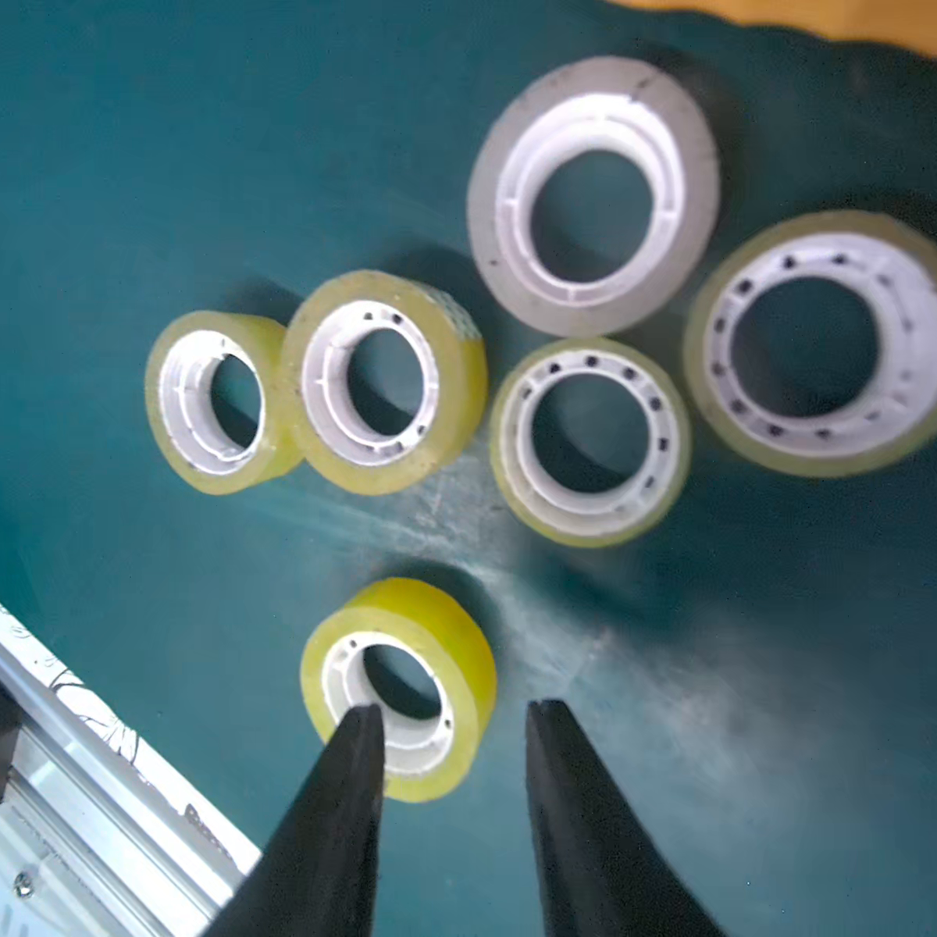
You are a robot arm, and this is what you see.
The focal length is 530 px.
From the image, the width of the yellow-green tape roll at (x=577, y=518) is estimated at 4 centimetres.
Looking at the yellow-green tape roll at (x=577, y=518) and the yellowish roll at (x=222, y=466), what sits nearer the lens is the yellow-green tape roll.
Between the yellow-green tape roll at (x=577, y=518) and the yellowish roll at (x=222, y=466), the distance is 9 centimetres.
